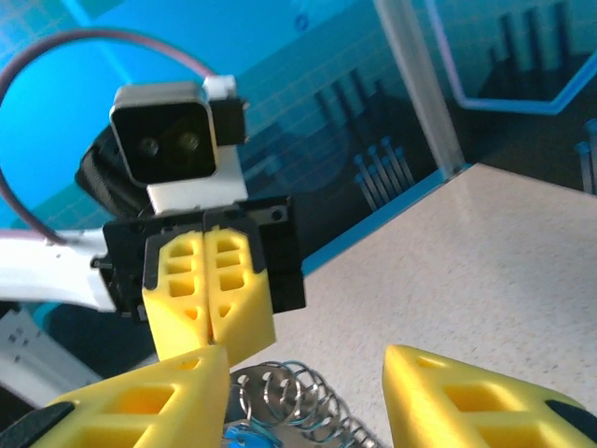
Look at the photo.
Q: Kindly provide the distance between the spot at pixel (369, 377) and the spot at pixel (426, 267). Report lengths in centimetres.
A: It comes to 22.0 centimetres.
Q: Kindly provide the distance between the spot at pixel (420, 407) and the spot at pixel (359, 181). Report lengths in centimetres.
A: It comes to 78.9 centimetres.
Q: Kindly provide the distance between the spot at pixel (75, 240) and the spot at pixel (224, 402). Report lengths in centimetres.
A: It comes to 29.6 centimetres.
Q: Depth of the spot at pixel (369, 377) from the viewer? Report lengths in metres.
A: Approximately 0.513 metres.
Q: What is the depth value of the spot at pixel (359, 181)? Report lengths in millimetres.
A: 835 millimetres or so.
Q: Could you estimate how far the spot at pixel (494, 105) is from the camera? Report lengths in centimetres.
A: It's about 65.4 centimetres away.
